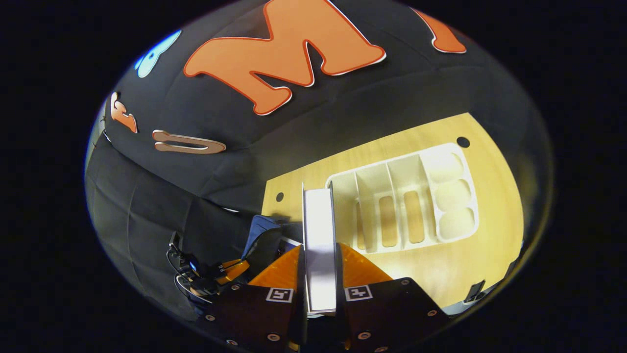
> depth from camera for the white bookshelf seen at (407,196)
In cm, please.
Roughly 41.9 cm from the viewpoint.
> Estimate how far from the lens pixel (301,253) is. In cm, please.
Estimated at 12.9 cm.
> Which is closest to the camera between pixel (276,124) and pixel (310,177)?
Pixel (276,124) is the nearer one.
